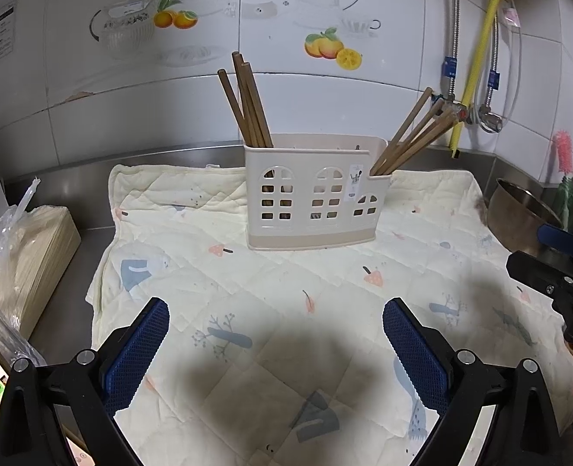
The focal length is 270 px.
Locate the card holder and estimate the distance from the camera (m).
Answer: No card holder in view, so I can't say.
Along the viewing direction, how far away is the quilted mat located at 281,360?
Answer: Its depth is about 0.231 metres.
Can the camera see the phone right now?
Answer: No
